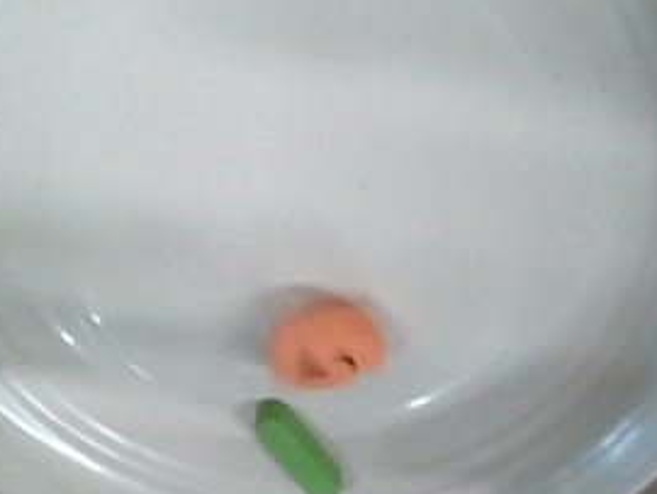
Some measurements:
Input: In this image, which is closer: the point at (x=40, y=483) or the beige plate at pixel (x=283, y=20)?
Output: I'd say the beige plate at pixel (x=283, y=20).
Input: In this image, which is closer: the point at (x=86, y=69) or the point at (x=215, y=322)?
Output: I'd say the point at (x=86, y=69).
Input: Now find how far the point at (x=465, y=188) is from the beige plate at pixel (x=283, y=20). A rough figure will do.
Output: Close to 5 centimetres.
